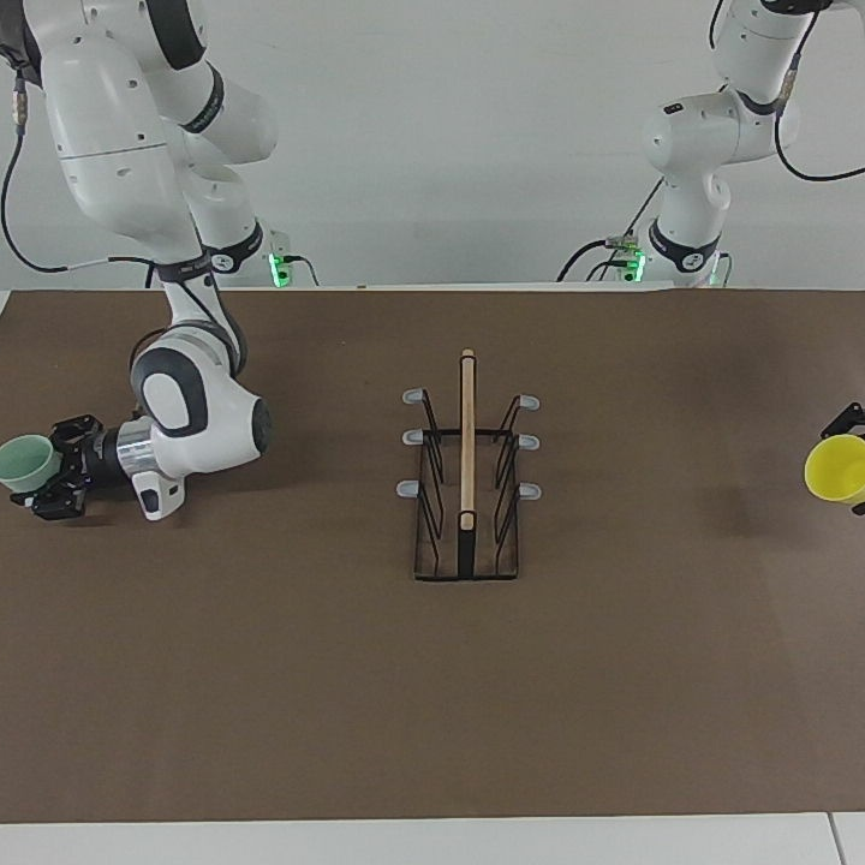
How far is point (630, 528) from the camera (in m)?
0.99
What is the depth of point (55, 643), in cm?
88.6
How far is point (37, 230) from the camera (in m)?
1.85
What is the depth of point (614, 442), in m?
1.07
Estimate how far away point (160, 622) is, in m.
0.90
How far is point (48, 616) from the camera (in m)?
0.91
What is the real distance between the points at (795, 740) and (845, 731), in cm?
6.1
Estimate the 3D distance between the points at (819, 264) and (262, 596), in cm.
182.2
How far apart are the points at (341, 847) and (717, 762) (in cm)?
41.9
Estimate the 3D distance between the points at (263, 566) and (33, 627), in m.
0.28
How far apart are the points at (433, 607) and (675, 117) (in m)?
0.80
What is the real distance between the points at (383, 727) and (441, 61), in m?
1.33
